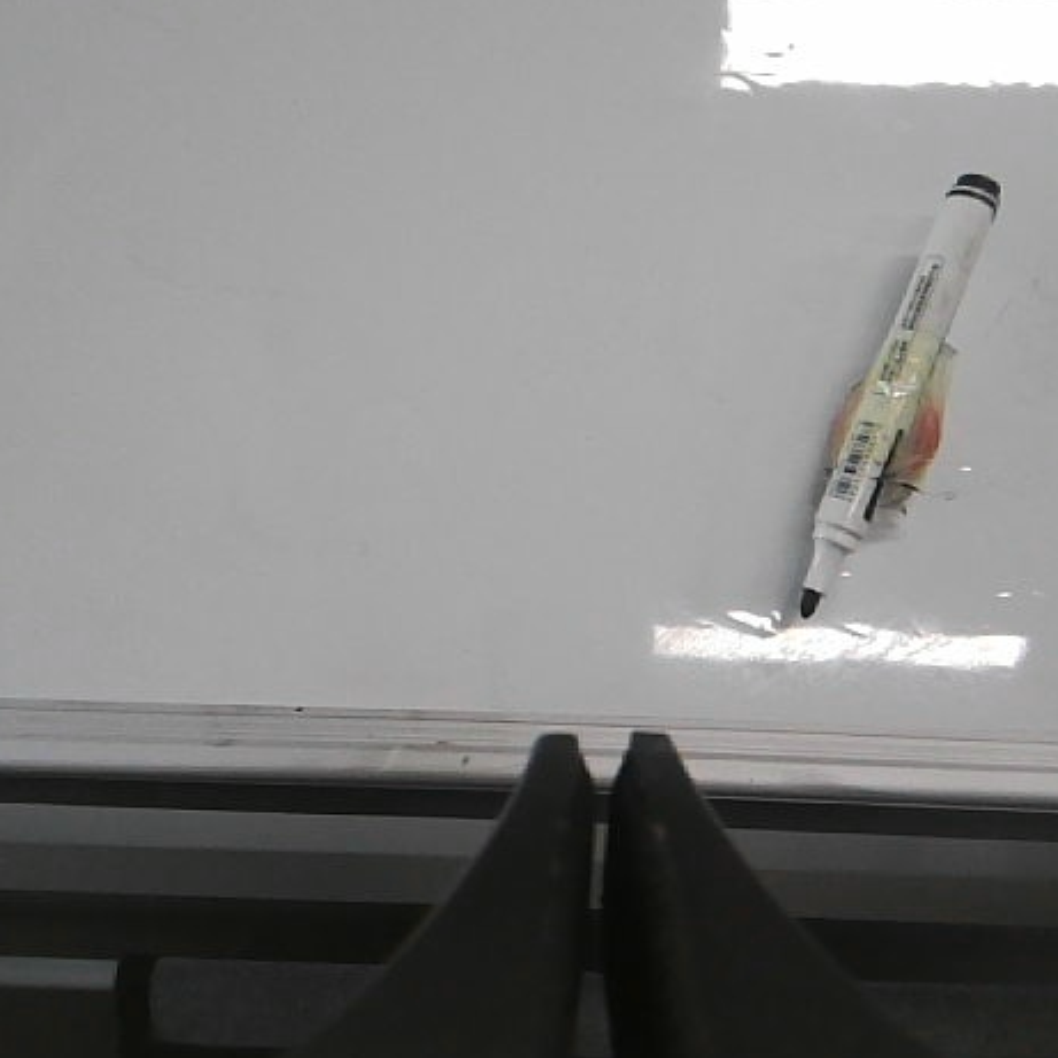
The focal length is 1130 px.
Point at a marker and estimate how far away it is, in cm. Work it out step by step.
Location: (891, 395)
Endpoints: (801, 600), (988, 180)
Apparent span = sqrt((988 - 801)^2 + (600 - 180)^2) = 460 px
Actual span: about 13.1 cm
Depth = focal length * actual span / apparent span = 1130 * 13.1 / 460 = 32.2 cm
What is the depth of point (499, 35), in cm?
36.2
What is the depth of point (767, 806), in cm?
31.6
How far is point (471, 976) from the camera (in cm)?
7.1
